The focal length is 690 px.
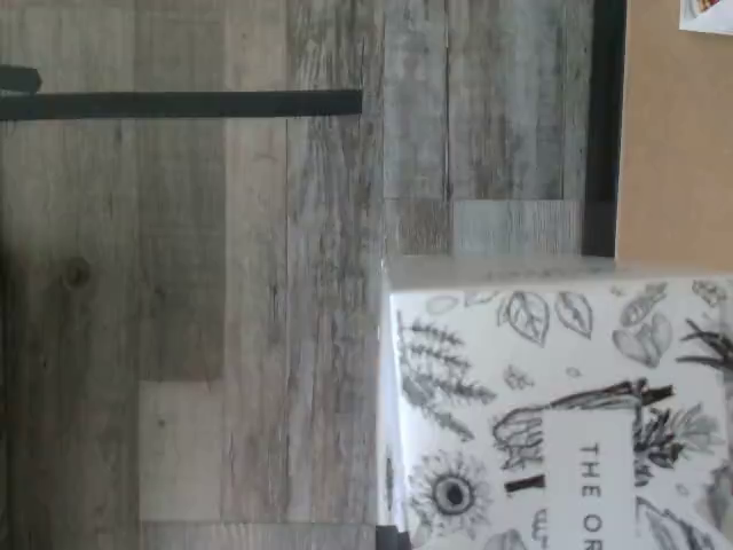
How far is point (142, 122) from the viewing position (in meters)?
0.516

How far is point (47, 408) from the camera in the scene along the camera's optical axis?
1.724ft

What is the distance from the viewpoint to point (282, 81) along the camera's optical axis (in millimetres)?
514

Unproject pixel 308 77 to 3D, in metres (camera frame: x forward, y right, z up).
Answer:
(0.513, -0.050, 0.156)

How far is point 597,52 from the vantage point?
1.676ft

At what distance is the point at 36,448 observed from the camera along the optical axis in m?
0.527

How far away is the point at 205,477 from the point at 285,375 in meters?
0.098

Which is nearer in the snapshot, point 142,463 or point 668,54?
point 668,54

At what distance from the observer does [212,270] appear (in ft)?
1.708

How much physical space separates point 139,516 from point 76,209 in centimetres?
23.6

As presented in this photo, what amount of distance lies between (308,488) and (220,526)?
7.3 centimetres

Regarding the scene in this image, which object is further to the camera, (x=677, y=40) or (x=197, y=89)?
(x=197, y=89)

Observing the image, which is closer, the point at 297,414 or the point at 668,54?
the point at 668,54

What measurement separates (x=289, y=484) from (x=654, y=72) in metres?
0.384

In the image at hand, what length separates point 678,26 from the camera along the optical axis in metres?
0.438

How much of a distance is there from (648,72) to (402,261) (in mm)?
205

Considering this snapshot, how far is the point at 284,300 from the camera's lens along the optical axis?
1.711ft

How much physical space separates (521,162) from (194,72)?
9.92 inches

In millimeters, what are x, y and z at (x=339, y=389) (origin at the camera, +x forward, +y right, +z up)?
(524, -28, -77)

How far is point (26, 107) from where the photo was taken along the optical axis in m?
0.516

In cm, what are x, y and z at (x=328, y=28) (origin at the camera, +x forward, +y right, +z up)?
(51.1, -3.5, 19.1)
